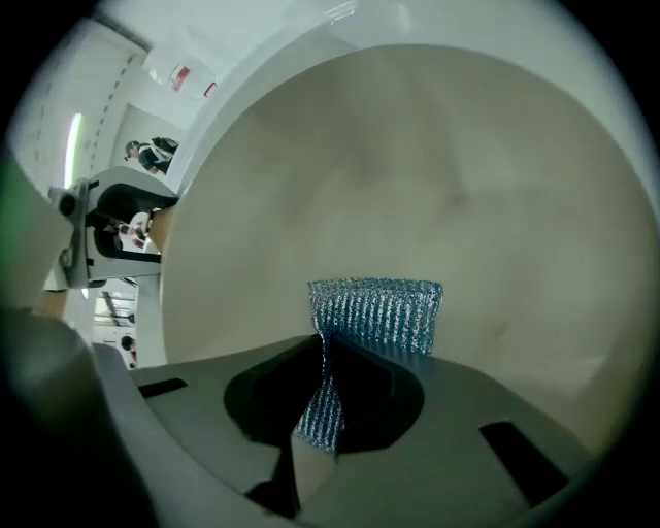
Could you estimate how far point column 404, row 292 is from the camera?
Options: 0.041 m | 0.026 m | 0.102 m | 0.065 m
0.102 m
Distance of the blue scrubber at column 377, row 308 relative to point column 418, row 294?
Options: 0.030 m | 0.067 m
0.030 m
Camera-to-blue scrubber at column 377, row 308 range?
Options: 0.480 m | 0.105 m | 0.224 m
0.105 m
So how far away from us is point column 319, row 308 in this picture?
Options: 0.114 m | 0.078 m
0.114 m
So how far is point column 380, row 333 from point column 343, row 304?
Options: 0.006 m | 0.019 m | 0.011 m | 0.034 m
0.034 m
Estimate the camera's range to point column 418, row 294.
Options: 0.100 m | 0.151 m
0.100 m
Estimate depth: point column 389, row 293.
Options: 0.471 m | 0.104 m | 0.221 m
0.104 m
